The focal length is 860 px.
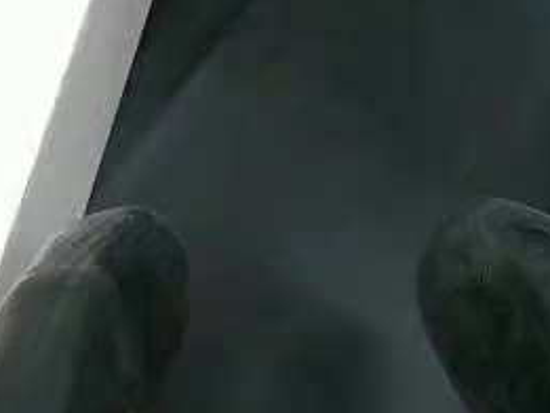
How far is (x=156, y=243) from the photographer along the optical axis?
9.0 centimetres

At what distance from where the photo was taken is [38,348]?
0.067 metres

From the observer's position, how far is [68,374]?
0.065m

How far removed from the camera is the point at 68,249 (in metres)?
0.084

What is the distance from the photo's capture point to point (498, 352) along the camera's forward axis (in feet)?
0.261

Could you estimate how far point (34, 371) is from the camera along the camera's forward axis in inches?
2.55
